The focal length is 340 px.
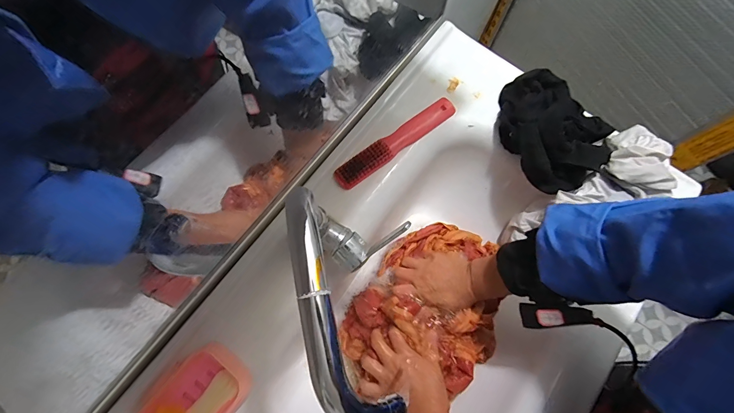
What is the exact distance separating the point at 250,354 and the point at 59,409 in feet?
0.731

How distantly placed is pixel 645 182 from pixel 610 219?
205 mm

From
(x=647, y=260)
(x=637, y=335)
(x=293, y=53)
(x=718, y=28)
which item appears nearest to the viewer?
(x=647, y=260)

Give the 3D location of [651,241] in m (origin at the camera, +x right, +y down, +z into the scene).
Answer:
(0.231, 0.029, 0.275)

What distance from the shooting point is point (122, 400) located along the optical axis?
0.379 m

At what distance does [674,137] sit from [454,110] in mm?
513

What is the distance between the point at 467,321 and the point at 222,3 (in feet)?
1.599

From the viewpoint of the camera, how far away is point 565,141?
469 millimetres

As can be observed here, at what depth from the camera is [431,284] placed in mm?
487

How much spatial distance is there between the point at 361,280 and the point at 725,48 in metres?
0.703

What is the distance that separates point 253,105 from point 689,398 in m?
0.514

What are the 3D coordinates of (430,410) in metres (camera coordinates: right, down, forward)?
(0.078, 0.249, 0.413)

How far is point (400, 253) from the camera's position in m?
0.540

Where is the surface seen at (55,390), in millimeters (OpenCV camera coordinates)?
(-387, 228, 420)

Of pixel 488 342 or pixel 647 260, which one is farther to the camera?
pixel 488 342

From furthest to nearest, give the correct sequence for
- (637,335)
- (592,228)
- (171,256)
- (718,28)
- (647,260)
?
(718,28)
(637,335)
(592,228)
(647,260)
(171,256)

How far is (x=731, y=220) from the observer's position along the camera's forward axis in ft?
0.737

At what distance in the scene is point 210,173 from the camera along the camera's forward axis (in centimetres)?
60.5

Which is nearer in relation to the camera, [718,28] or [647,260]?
[647,260]

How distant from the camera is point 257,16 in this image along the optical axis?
359 millimetres

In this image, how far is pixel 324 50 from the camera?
410 millimetres

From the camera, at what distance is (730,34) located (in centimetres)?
53.9

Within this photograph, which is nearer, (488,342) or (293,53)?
(293,53)
